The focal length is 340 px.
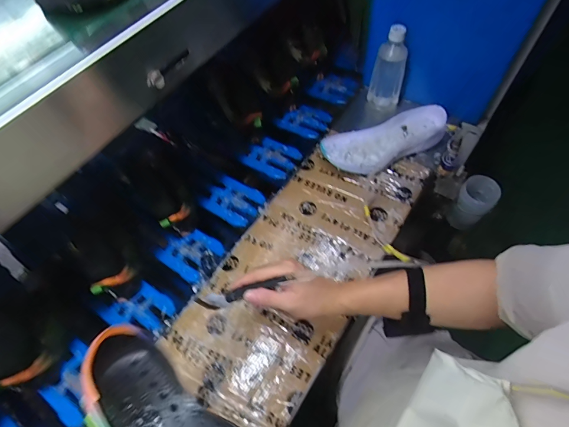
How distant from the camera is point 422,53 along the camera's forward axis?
0.682 metres

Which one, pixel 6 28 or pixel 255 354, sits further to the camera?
pixel 255 354

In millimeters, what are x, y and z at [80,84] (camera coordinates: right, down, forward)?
(-400, -254, 660)

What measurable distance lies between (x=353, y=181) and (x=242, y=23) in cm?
46.3

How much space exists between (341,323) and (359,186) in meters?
0.276

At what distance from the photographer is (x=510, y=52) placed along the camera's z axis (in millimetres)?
635

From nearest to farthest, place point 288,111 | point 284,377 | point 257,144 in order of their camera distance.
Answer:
point 284,377 < point 257,144 < point 288,111

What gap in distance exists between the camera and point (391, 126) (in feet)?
2.340

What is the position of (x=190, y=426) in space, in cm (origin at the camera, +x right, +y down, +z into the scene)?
(-9.0, 20.3, 32.0)

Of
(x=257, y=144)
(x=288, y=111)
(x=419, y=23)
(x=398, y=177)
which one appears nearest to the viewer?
(x=419, y=23)

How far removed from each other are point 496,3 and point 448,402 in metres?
0.455

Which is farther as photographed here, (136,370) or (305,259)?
(305,259)

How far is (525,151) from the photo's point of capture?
1.044 meters

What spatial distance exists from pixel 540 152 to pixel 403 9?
759mm

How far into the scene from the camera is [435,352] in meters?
0.316

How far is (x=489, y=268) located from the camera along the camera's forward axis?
42.4 cm

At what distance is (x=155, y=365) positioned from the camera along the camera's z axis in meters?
0.359

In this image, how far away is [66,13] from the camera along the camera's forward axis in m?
0.344

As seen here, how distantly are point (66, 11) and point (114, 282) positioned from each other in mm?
391

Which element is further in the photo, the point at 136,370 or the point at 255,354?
the point at 255,354

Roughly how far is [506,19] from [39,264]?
2.812ft

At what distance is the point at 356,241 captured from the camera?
2.030 ft

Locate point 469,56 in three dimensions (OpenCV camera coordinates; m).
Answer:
(0.345, -0.293, 0.627)
